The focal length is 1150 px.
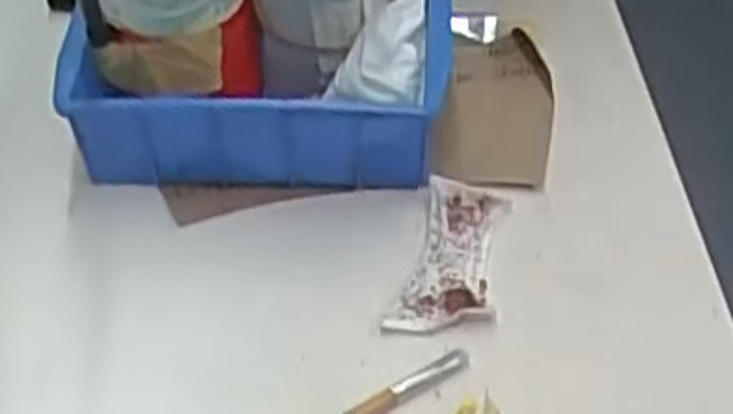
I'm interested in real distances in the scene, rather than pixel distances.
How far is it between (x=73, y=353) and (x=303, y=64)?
206 millimetres

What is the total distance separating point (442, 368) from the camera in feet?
1.80

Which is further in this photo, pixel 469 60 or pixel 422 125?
pixel 469 60

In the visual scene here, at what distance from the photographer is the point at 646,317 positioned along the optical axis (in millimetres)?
571

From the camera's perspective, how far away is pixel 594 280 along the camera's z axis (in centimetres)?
57.6

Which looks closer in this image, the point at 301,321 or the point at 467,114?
the point at 301,321

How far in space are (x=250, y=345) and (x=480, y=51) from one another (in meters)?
0.24

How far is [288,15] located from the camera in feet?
2.11

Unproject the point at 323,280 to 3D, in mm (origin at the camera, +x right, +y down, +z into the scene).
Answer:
(-22, 39, 613)

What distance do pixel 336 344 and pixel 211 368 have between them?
2.53 inches

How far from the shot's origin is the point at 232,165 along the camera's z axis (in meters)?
0.64

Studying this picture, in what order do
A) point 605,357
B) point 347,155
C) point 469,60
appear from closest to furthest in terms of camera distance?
1. point 605,357
2. point 347,155
3. point 469,60

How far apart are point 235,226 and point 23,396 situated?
0.462ft

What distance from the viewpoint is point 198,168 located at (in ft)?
2.11

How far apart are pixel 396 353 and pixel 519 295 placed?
6.7cm

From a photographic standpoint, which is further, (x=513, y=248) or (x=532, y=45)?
(x=532, y=45)

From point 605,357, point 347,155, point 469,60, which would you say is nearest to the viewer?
point 605,357

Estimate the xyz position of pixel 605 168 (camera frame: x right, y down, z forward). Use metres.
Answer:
(0.134, -0.022, 0.642)

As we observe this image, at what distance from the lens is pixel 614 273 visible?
57.6cm

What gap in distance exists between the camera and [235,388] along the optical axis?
562 mm

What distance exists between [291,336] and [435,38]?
190mm

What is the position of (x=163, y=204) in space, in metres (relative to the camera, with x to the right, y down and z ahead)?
(-0.111, -0.001, 0.643)

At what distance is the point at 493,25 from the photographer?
2.351 feet
